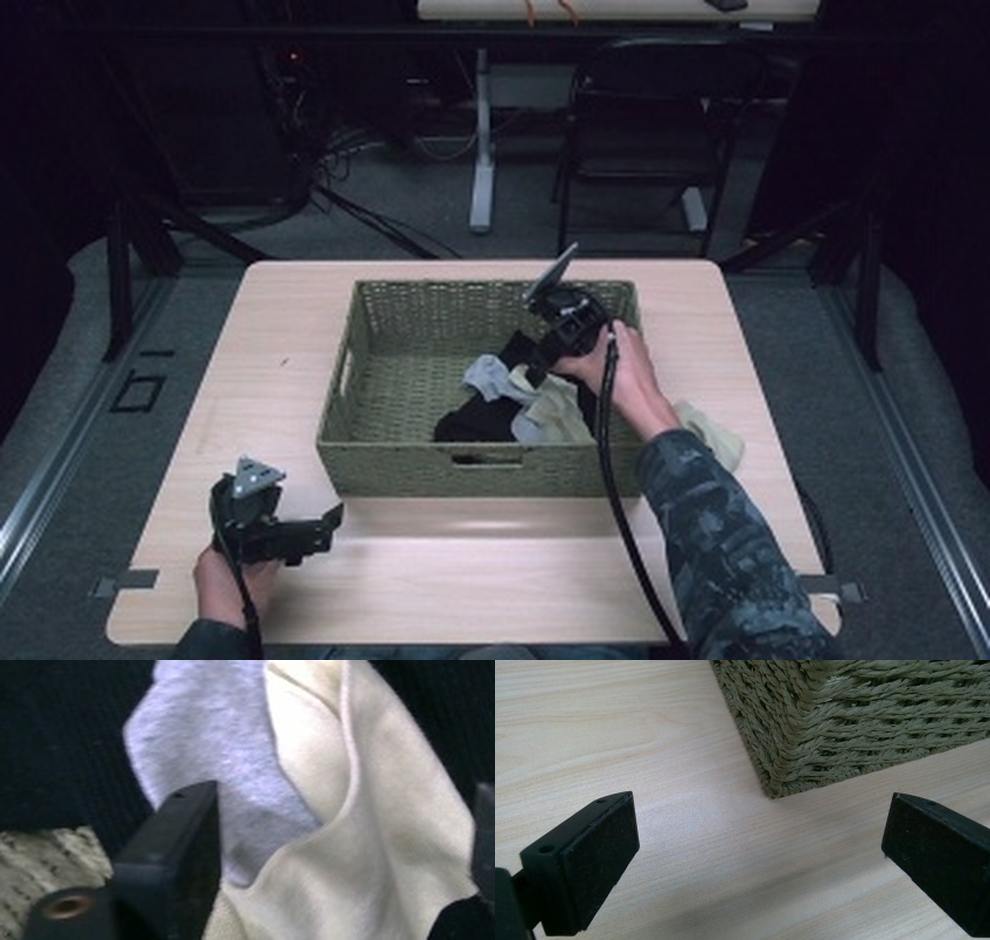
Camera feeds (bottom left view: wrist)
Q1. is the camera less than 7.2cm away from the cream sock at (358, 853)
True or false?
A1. False.

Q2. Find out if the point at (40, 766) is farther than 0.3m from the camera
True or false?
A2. False.

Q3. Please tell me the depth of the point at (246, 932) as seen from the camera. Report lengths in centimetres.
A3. 14.0cm.

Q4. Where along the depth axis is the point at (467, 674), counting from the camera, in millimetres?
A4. 144mm.

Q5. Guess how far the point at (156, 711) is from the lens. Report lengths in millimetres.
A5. 131mm.

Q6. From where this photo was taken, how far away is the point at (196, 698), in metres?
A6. 0.136m.

